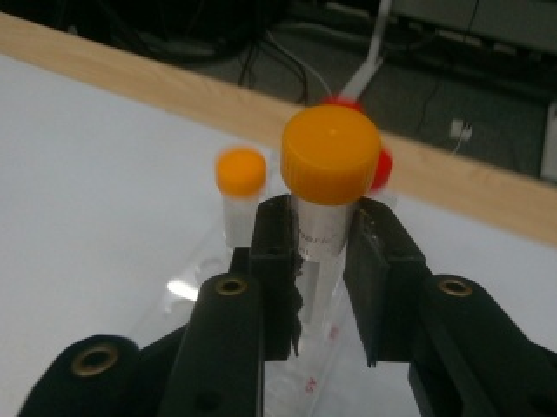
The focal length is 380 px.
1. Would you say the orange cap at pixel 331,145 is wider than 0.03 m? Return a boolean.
False
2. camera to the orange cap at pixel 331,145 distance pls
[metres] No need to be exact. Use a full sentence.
The orange cap at pixel 331,145 lies at roughly 0.06 m from the camera.
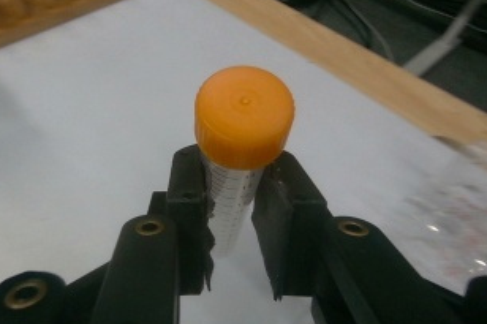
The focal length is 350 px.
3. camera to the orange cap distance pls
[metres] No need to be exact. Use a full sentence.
The orange cap lies at roughly 0.06 m from the camera.
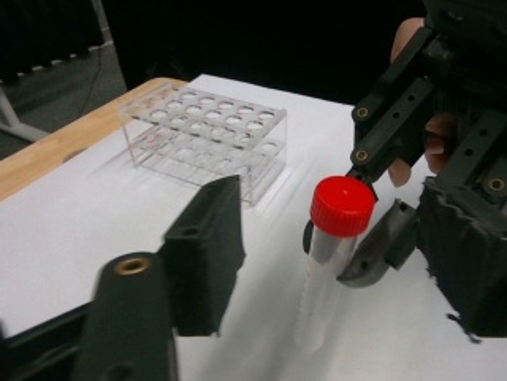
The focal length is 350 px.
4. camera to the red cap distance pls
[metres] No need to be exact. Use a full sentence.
The red cap lies at roughly 0.11 m from the camera.
